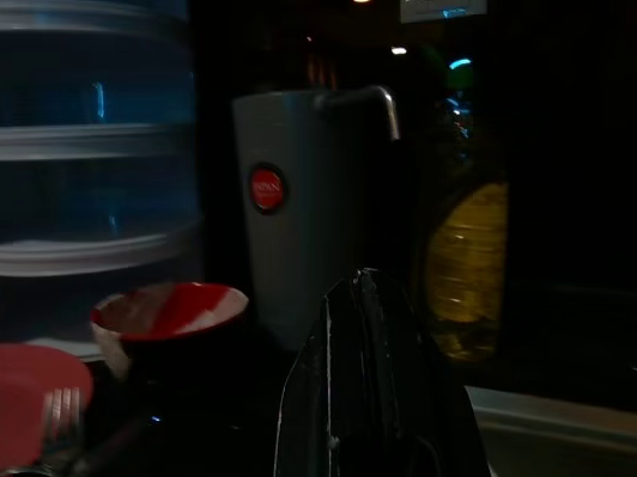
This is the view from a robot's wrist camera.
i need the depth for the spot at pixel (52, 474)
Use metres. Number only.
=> 0.295
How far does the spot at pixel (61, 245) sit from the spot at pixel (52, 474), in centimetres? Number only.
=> 21.8
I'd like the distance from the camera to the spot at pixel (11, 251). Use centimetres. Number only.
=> 43.7
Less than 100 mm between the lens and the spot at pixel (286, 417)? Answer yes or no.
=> yes
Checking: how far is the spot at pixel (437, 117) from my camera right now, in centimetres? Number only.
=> 43.6
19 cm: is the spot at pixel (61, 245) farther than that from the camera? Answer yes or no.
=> yes
